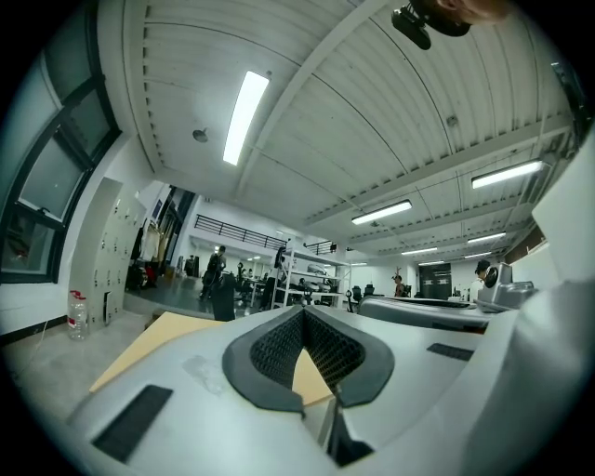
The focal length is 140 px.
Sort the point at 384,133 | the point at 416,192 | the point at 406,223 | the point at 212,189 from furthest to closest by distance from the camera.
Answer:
the point at 406,223 → the point at 212,189 → the point at 416,192 → the point at 384,133

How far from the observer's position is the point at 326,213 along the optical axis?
3095 mm

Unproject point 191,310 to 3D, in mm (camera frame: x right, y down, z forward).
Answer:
(-2085, 1411, 2142)

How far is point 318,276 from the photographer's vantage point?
299.7cm

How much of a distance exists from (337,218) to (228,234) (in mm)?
3657

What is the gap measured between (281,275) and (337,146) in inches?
110.79

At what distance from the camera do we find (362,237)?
4.14 meters

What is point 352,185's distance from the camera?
2204mm

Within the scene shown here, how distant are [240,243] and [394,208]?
463.6 cm

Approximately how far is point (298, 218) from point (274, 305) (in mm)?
2211

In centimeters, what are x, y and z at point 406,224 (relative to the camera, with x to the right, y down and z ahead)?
(270.9, -32.1, 308.0)

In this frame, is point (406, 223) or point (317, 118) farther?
point (406, 223)

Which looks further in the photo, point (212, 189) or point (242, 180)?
point (212, 189)

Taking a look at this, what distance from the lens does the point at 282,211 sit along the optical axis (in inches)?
131.52

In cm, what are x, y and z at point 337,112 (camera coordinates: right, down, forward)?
(39.0, -128.7, 115.0)

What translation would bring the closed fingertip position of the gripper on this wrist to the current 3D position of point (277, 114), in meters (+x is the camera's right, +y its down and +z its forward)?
(-0.226, -1.233, 0.985)

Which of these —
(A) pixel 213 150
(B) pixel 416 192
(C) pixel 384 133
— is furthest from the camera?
(B) pixel 416 192

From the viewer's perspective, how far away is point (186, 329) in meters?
0.68

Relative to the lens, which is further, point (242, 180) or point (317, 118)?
point (242, 180)

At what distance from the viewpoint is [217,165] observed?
204.5 cm

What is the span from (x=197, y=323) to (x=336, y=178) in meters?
2.46

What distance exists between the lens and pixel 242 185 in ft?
7.49

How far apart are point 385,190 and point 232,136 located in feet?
7.29

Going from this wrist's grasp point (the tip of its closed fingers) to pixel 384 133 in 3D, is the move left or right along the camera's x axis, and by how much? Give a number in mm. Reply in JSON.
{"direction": "right", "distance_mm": 944}

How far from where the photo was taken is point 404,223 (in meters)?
3.05

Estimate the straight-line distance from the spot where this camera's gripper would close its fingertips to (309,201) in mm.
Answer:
2869
